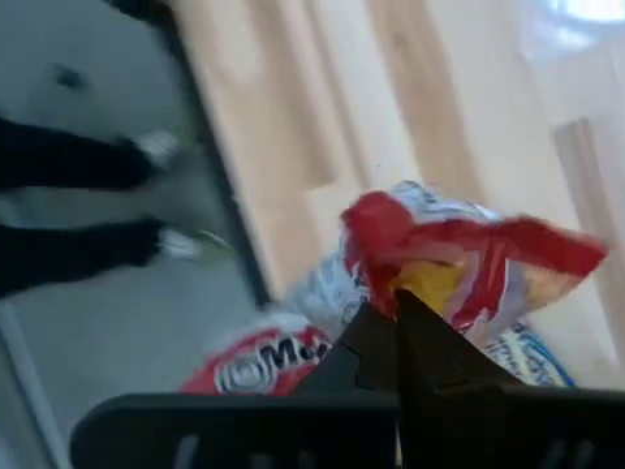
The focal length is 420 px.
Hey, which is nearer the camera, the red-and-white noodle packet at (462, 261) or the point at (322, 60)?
red-and-white noodle packet at (462, 261)

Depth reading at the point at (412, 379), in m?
0.074

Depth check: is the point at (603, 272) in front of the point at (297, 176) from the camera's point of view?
Yep

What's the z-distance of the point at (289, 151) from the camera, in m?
0.340

